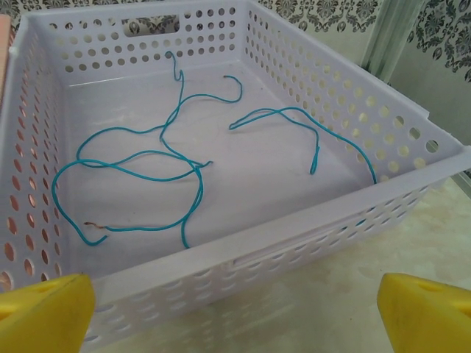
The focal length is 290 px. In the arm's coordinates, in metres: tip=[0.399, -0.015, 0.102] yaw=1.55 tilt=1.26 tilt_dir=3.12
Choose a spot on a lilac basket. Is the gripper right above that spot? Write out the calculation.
Lilac basket: at (294, 220)
Where the gripper would land: below the image
Error right in the image ≈ 0.024 m
Error up in the image ≈ 0.034 m
Image right, in the arm's axes = (cos(yaw), sin(yaw)) = (cos(1.55), sin(1.55)) = (0.021, 1.000)
Image up, in the arm's axes = (-sin(yaw), cos(yaw)) = (-1.000, 0.021)
Move = error right * image right + error up * image up = 0.024 * (0.021, 1.000) + 0.034 * (-1.000, 0.021) = (-0.033, 0.025) m
New position = tip + move = (0.399, -0.015) + (-0.033, 0.025) = (0.366, 0.010) m
Length of the move = sqrt((-0.033)^2 + 0.025^2) = 0.041 m
Lined up (within 0.02 m)? 0.041 >= 0.02, so no
